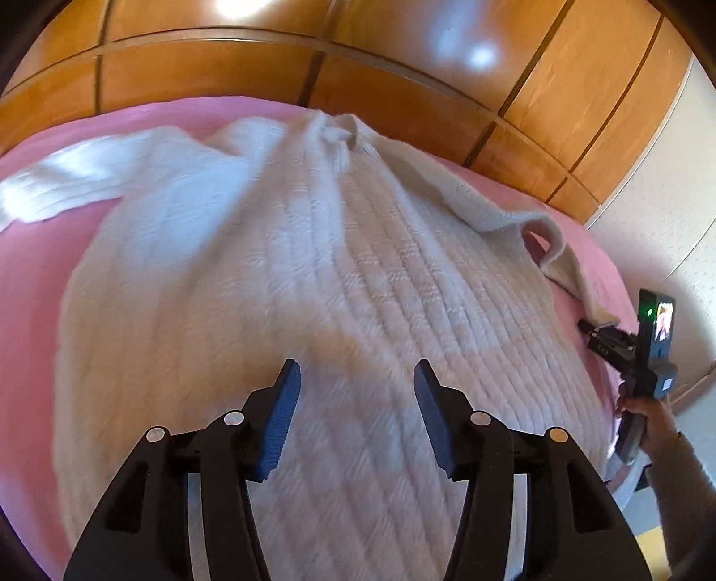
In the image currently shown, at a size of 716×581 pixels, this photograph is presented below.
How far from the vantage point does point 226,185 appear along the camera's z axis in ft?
0.56

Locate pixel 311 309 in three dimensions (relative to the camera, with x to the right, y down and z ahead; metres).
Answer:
(-0.025, 0.006, 0.151)

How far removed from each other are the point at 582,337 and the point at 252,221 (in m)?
0.42

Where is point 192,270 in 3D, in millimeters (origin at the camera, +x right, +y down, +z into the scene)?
(-96, -17, 142)

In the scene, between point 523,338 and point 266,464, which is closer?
point 266,464

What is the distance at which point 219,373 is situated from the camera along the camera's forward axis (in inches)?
4.51

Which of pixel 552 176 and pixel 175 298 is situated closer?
pixel 175 298

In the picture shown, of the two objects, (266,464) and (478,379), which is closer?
(266,464)

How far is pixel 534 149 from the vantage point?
1.666ft

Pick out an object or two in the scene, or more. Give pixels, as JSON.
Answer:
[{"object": "wooden panelled headboard", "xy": [358, 53]}, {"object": "white cable-knit sweater", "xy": [313, 278]}, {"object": "pale wall", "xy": [662, 215]}, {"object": "pink bedspread", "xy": [31, 250]}]

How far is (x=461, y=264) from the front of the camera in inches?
9.17

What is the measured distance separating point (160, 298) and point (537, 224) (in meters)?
0.37

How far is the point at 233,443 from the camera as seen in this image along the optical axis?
0.216 feet

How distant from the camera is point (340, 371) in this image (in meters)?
0.14

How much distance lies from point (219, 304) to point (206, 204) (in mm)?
77

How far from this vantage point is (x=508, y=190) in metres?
0.51

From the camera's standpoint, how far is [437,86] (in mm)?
372

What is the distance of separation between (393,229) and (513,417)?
171mm
